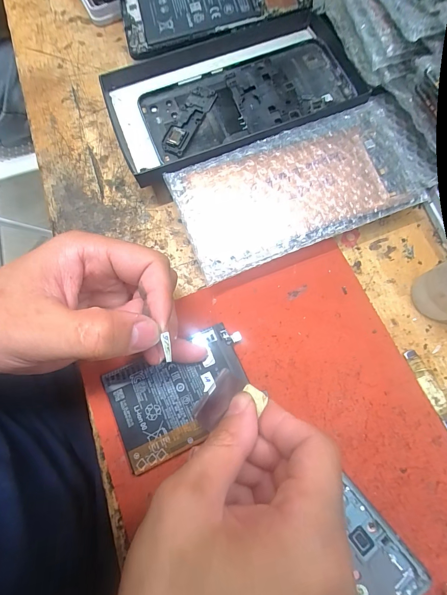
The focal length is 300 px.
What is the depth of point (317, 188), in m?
0.206
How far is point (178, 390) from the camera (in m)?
0.191
